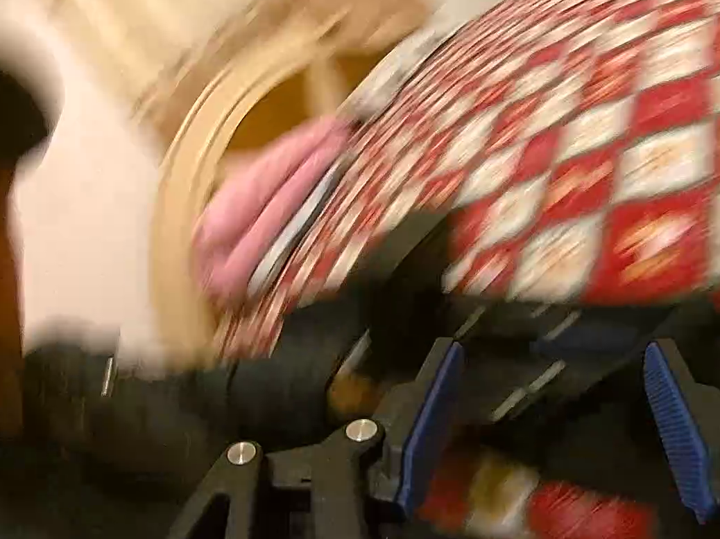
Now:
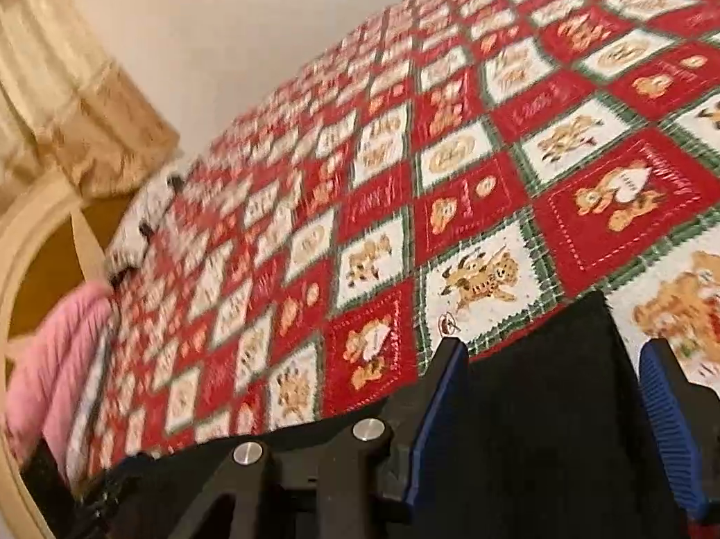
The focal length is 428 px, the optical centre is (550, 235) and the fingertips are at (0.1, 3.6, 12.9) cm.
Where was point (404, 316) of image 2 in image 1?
[695, 224]
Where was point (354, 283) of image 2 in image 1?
[641, 178]
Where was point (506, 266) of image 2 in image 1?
out of view
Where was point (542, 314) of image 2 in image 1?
out of view
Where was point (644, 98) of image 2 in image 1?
out of view
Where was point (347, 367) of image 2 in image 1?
[627, 253]
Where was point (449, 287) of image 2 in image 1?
out of view
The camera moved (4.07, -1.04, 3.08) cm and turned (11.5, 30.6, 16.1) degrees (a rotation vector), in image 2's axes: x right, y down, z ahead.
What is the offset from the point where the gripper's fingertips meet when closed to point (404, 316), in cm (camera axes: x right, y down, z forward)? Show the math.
Match in image 1: (695, 224)
Lens distortion: too large to triangulate
Estimated depth ≈ 26.7 cm
Right of the camera ≈ -9.6 cm
Down from the camera ≈ 5.4 cm
Offset = (right, down, depth) - fingertips = (-9.6, 5.4, 26.7) - (0.1, 3.6, 12.9) = (-9.7, 1.8, 13.8) cm
Is that point where the fingertips would close? no
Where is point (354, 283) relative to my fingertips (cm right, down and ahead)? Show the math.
Match in image 1: (641, 178)
Lens distortion: too large to triangulate
Estimated depth ≈ 32.9 cm
Right of the camera ≈ -16.4 cm
Down from the camera ≈ 4.0 cm
Offset = (right, down, depth) - fingertips = (-16.4, 4.0, 32.9) - (0.1, 3.6, 12.9) = (-16.5, 0.4, 20.0) cm
Is that point where the fingertips would close? no
